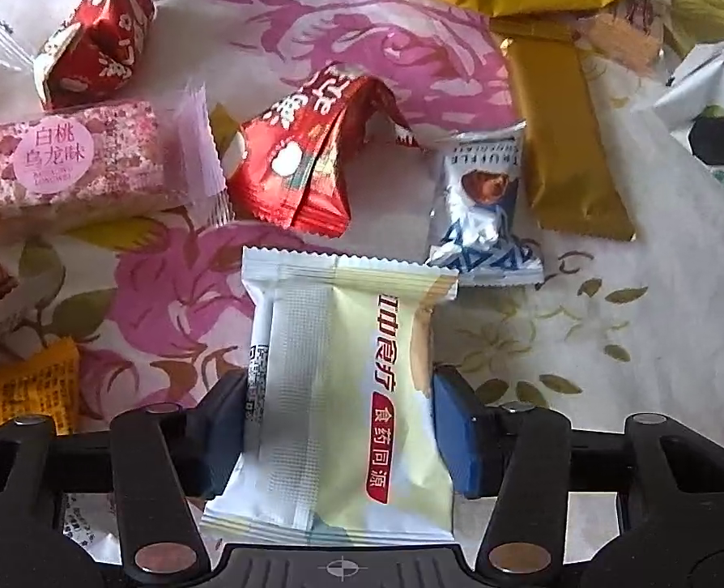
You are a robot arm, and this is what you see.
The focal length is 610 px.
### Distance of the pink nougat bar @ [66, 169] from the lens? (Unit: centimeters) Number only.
16.5

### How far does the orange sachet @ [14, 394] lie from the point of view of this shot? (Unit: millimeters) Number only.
154

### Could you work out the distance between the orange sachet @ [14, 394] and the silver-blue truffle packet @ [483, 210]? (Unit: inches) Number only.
6.1

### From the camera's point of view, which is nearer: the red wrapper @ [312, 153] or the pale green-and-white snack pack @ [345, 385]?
pale green-and-white snack pack

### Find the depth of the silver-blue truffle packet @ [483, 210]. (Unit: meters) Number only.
0.189

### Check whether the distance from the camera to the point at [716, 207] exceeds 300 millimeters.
No.

